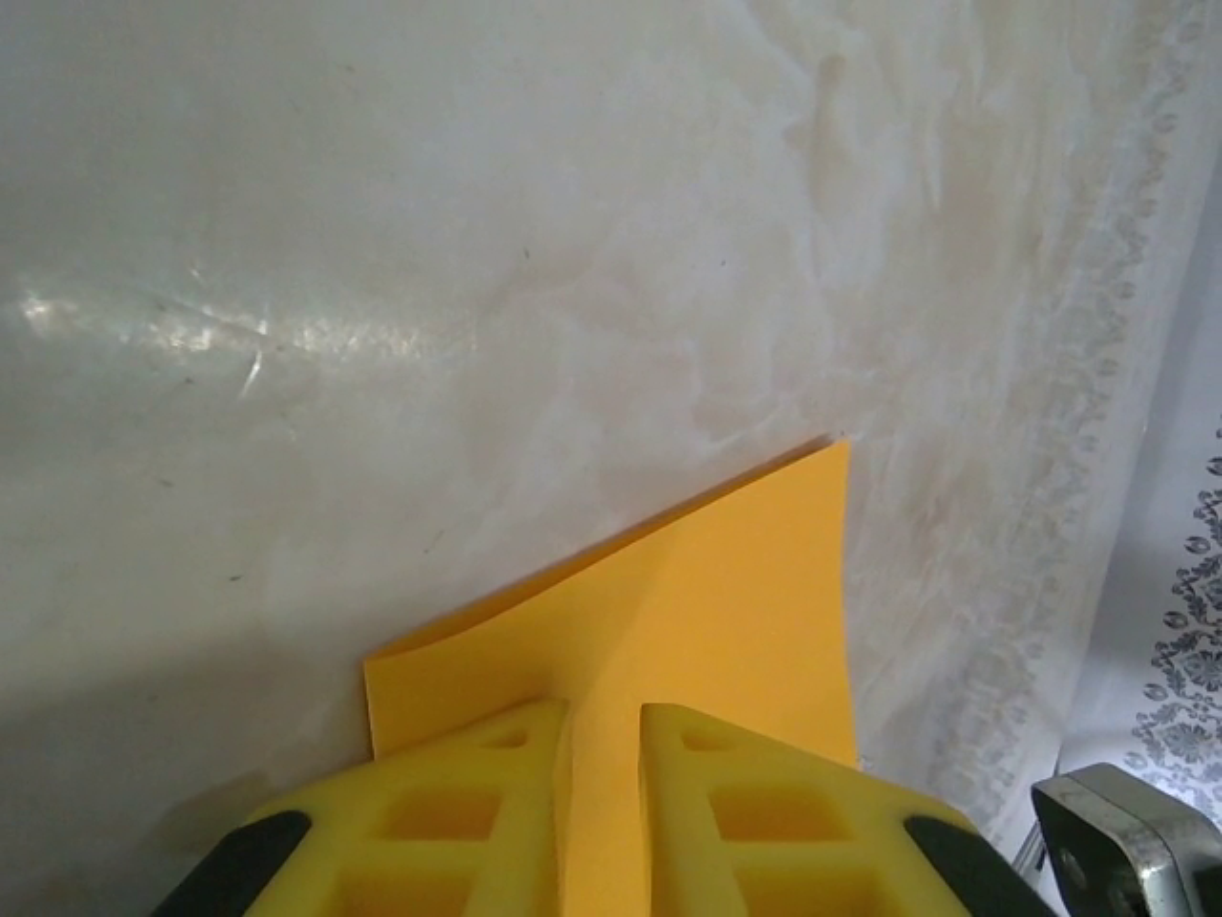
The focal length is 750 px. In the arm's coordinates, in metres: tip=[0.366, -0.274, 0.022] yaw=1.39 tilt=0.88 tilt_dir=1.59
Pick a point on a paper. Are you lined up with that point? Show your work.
Paper: pixel (707, 593)
Where the gripper would land if it went straight down: (577, 724)
Gap right in the image ≈ 0.029 m
Gap up in the image ≈ 0.008 m
Image right, in the arm's axes = (cos(yaw), sin(yaw)) = (cos(1.39), sin(1.39)) = (0.180, 0.984)
Image up, in the arm's axes = (-sin(yaw), cos(yaw)) = (-0.984, 0.180)
Move = gap right × image right + gap up × image up = 0.029 × (0.180, 0.984) + 0.008 × (-0.984, 0.180) = (-0.003, 0.030) m
Goal = tip + move = (0.366, -0.274) + (-0.003, 0.030) = (0.363, -0.244) m
Distance to move = √((-0.003)² + 0.030²) = 0.030 m
Lined up (within 0.02 m)? 0.030 ≥ 0.02, so no
